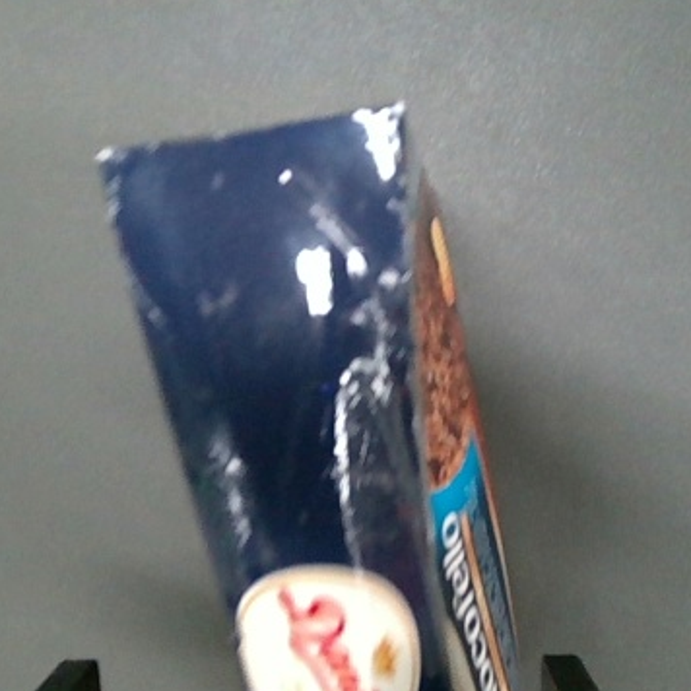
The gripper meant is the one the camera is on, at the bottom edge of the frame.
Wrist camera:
Could you estimate how far the box at column 327, row 505 is from the fingertips of the gripper? A rough figure will do. Tell me briefly.
=> About 70 mm from the box at column 327, row 505.
